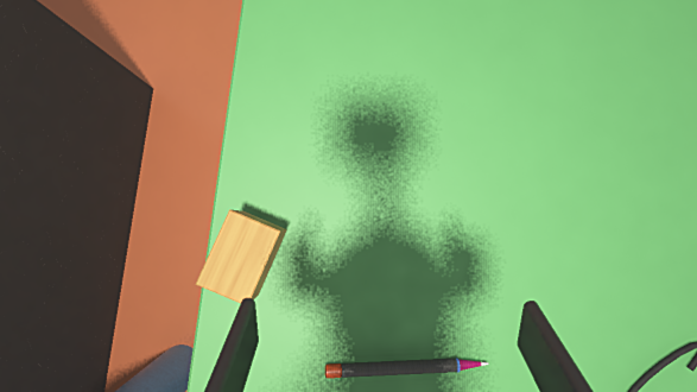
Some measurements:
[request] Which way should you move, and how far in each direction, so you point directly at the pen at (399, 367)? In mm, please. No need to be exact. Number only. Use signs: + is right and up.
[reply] 22, -147
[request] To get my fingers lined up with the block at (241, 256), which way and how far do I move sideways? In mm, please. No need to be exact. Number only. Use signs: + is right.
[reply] -84
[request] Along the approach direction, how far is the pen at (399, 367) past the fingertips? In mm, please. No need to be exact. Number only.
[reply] 132
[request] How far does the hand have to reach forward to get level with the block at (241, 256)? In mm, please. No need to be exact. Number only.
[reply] 128
